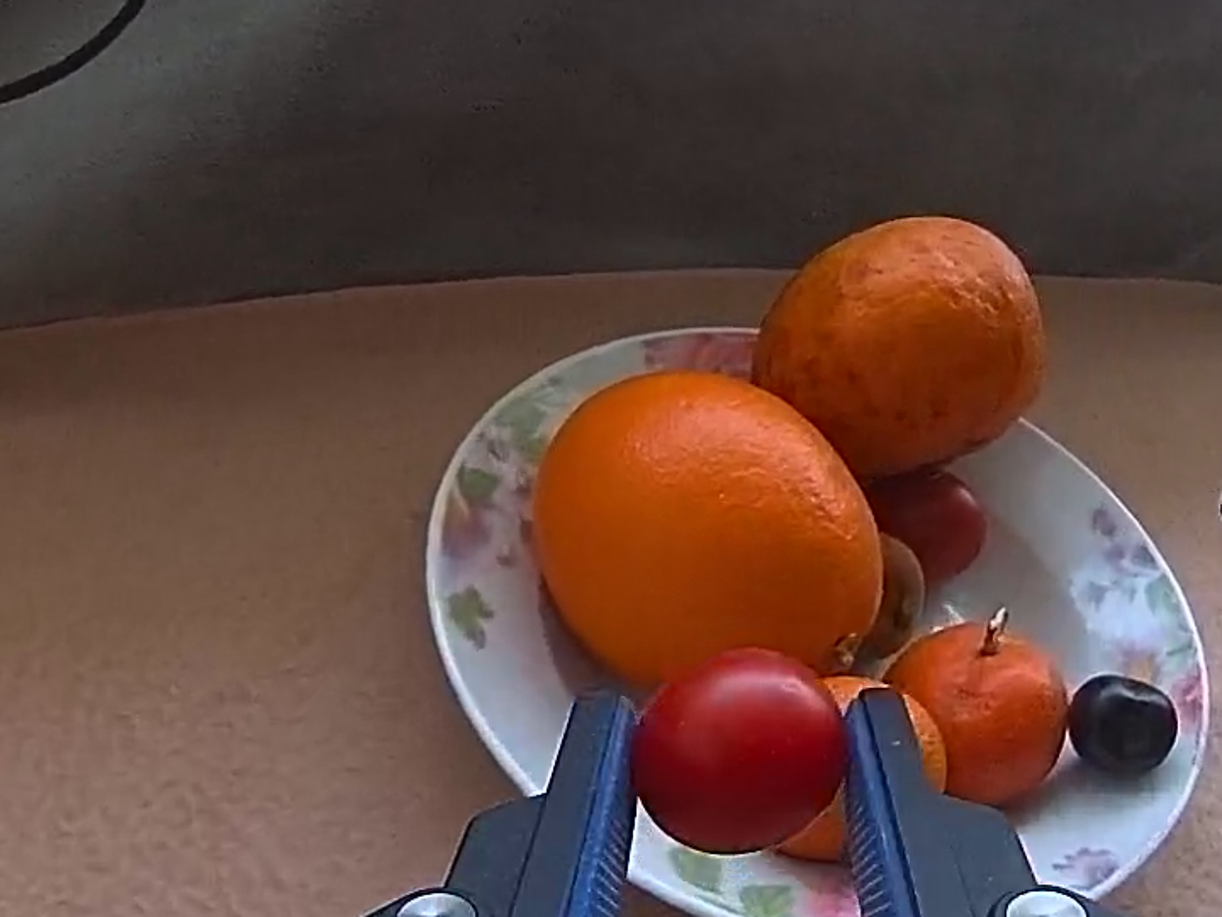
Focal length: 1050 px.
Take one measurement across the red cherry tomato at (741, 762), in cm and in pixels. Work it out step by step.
Actual span ≈ 2.2 cm
Opposite edges: (686, 674), (788, 835)
Span in pixels = √((788 − 686)² + (835 − 674)²) = 191 px
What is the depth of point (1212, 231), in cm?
41.6
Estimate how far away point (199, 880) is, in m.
0.16
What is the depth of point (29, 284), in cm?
22.4
